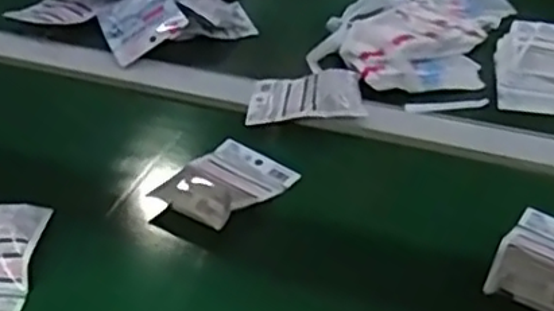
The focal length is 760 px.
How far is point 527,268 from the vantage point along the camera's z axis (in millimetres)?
632

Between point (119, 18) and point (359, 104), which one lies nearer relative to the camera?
point (359, 104)

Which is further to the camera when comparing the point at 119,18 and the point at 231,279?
the point at 119,18

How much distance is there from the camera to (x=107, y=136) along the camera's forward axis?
1.146 metres

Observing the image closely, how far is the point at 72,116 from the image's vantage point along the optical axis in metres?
1.114

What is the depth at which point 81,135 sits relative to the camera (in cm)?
113.2

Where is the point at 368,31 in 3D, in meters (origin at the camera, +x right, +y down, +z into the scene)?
(0.114, -0.154, 0.946)

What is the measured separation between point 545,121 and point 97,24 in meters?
0.579

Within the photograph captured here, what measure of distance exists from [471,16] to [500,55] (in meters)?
0.083

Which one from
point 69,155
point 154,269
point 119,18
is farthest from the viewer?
point 69,155

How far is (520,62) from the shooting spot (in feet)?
3.024

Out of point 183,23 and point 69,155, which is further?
point 69,155

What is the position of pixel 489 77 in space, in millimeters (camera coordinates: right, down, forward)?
(256, -94, 908)

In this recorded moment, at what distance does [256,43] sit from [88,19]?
501mm

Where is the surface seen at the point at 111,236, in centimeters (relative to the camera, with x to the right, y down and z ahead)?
(-16.4, 8.0, 75.8)

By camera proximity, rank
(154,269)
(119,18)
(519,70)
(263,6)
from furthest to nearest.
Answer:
(263,6) > (119,18) > (519,70) > (154,269)

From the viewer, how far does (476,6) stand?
1.082 metres

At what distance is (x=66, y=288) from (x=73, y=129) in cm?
42.4

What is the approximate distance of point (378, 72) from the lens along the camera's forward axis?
2.891ft

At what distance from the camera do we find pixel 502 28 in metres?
0.992

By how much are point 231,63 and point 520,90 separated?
0.693 meters

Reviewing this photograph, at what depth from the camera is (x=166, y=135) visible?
1.185 metres

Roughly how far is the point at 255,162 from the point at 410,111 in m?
0.194
